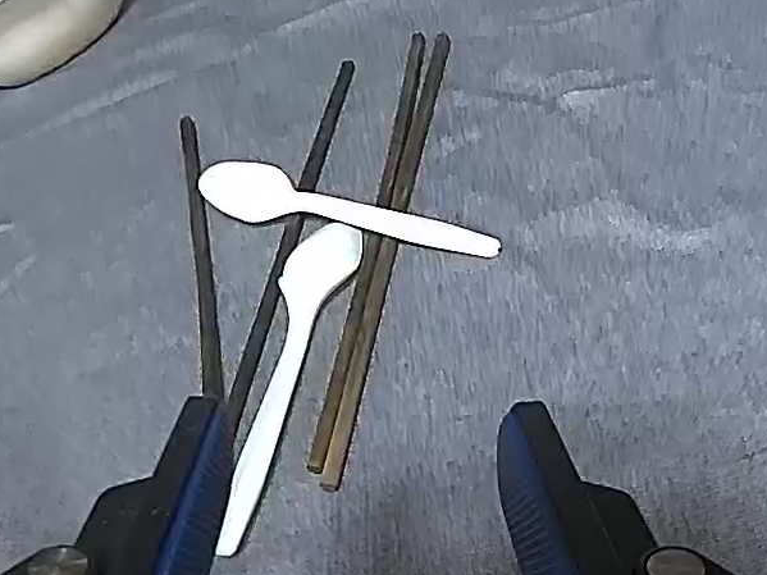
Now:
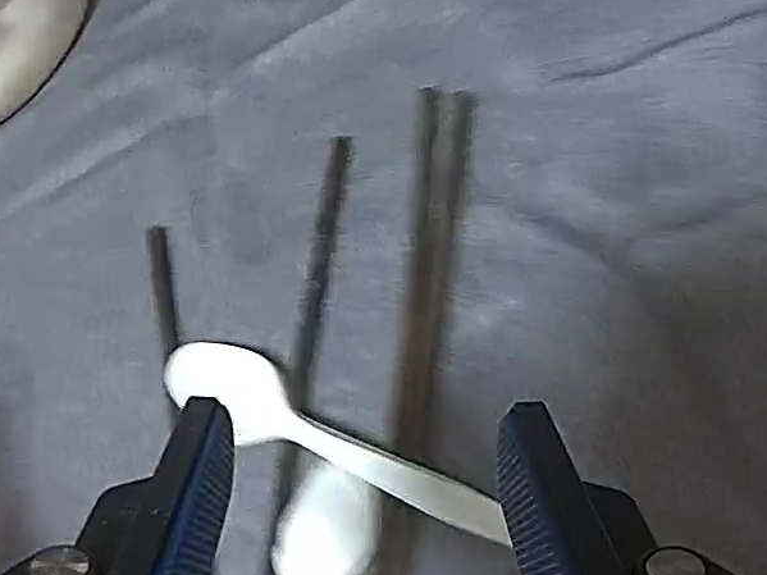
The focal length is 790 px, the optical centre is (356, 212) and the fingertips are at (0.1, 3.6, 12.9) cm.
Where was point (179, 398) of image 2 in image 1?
[204, 211]
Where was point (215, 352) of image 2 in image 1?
[237, 167]
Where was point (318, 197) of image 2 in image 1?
[327, 93]
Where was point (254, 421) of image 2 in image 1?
[269, 204]
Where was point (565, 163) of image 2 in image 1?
[515, 66]
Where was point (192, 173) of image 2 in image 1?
[220, 94]
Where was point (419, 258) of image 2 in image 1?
[404, 118]
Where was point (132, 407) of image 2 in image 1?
[156, 229]
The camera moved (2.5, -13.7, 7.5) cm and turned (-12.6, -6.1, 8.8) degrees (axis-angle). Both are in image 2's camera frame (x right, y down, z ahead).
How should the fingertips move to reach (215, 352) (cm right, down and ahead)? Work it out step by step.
In image 1: (237, 167)
Lens distortion: small
With the camera's turn undone = (237, 167) rotated by (12.6, 6.1, -8.8) degrees = (300, 3)
Parallax in y = 3 - 352 = -349 px
Pixels from centre = 3 - 212 = -209 px
Depth = (focal length · move down - pixels from centre · move ahead) / parallax = (790 · (-13.7) - (-209) · 7.5) / (-349) = (-10823 - (-1567.5)) / (-349) = -9255.5 / (-349) = 26.5 cm
Right of the camera ≈ -4.8 cm
Down from the camera ≈ 4.8 cm
From the fingertips = (right, down, depth) - fingertips = (-4.8, 4.8, 26.5) - (0.1, 3.6, 12.9) = (-4.9, 1.2, 13.6) cm
Would the fingertips close on that exact spot? no
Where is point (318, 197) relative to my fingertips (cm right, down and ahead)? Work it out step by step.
In image 1: (327, 93)
Lens distortion: small
With the camera's turn undone = (327, 93) rotated by (12.6, 6.1, -8.8) degrees = (379, -94)
Parallax in y = -94 - 197 = -291 px
Pixels from centre = -94 - 212 = -306 px
Depth = (focal length · move down - pixels from centre · move ahead) / parallax = (790 · (-13.7) - (-306) · 7.5) / (-291) = (-10823 - (-2295)) / (-291) = -8528 / (-291) = 29.3 cm
Right of the camera = (x - centre x) · depth / focal length = (318 - 356) · 29.3 / 790 = -1.4 cm
Down from the camera = (y - centre y) · depth / focal length = (197 - 212) · 29.3 / 790 = -0.6 cm
From the fingertips = (right, down, depth) - fingertips = (-1.4, -0.6, 29.3) - (0.1, 3.6, 12.9) = (-1.5, -4.2, 16.4) cm
Would the fingertips close on that exact spot? no
